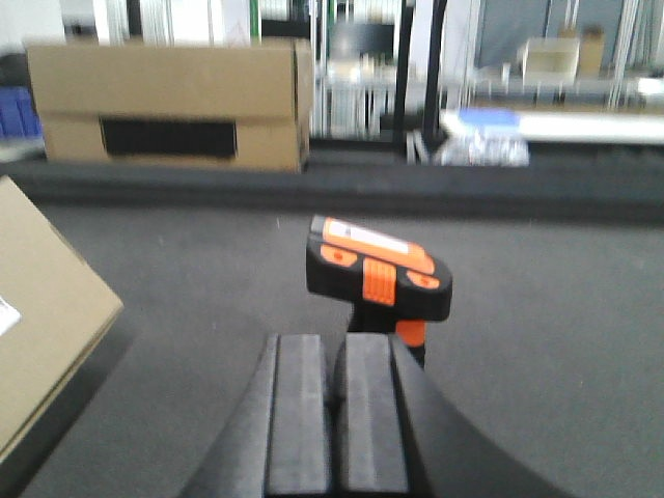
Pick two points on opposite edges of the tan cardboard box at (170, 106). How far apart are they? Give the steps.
True size ≈ 20.4 cm
Opposite edges: (170, 47), (171, 162)
Size in the image = √((171 − 170)² + (162 − 47)²) = 115 px
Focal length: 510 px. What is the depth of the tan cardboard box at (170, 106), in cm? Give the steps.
Depth = focal length × true size ÷ size in the image = 510 × 20.4 ÷ 115 = 90.5 cm
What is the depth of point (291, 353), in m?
0.109
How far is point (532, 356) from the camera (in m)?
0.524
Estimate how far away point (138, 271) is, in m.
0.696
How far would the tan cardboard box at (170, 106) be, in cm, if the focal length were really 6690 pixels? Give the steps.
Depth = focal length × true size ÷ size in the image = 6690 × 20.4 ÷ 115 = 1186.7 cm
